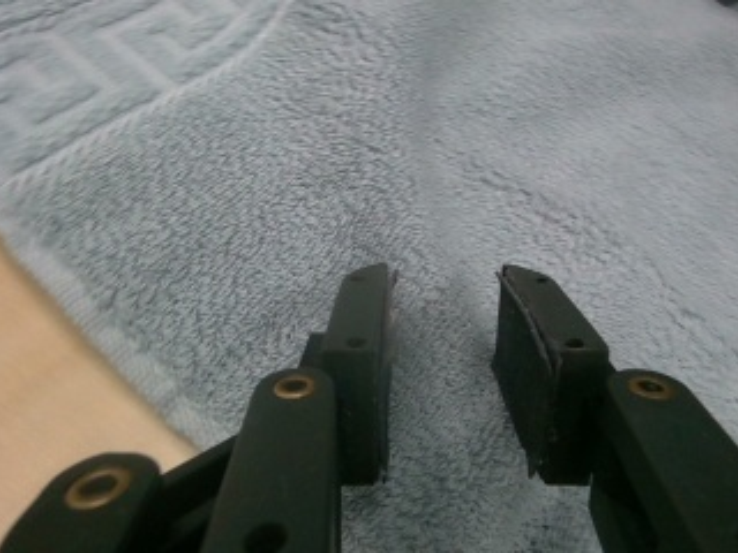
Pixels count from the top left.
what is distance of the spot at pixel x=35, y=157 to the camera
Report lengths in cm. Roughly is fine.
14
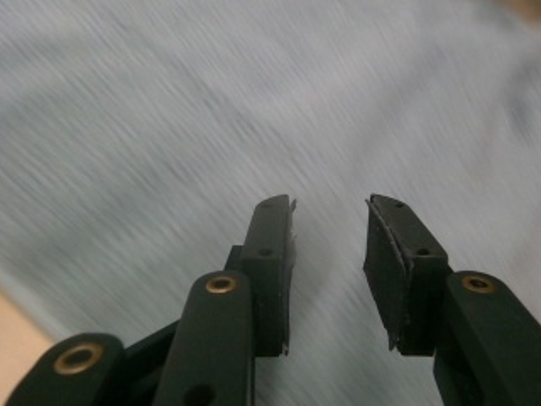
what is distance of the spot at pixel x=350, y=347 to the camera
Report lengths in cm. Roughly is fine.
14
